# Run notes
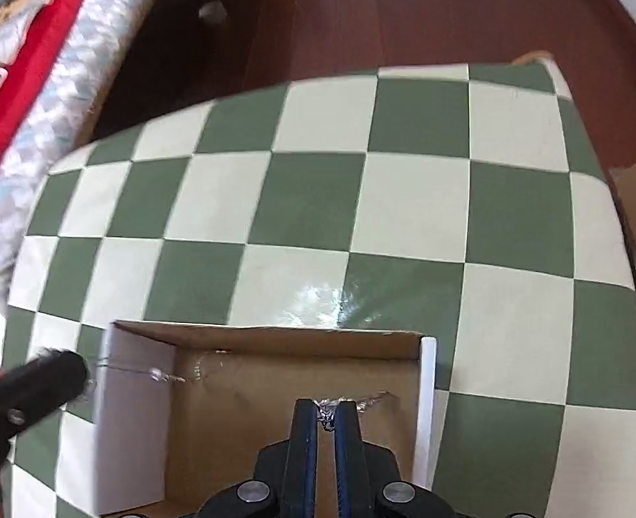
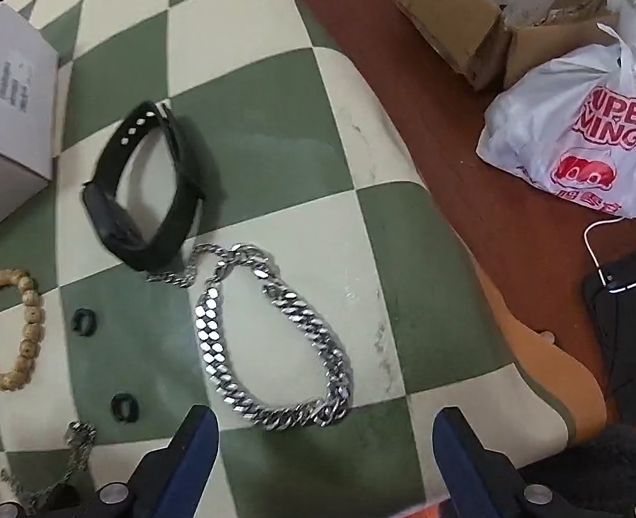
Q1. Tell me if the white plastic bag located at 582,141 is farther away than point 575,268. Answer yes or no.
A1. no

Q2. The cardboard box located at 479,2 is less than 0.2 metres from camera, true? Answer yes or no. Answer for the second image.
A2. no

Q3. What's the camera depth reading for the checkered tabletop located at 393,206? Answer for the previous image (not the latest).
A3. 0.263 metres

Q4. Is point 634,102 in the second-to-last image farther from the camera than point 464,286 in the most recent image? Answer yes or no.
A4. yes

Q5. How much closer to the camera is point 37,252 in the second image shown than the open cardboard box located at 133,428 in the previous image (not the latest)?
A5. 0.035 metres

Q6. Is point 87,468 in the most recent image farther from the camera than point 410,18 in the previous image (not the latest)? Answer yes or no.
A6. no

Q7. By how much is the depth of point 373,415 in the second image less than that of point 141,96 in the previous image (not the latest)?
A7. 0.943 metres

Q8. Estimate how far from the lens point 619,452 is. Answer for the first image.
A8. 0.170 metres

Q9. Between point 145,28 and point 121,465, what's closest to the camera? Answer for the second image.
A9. point 121,465

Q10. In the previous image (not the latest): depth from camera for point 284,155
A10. 0.300 metres

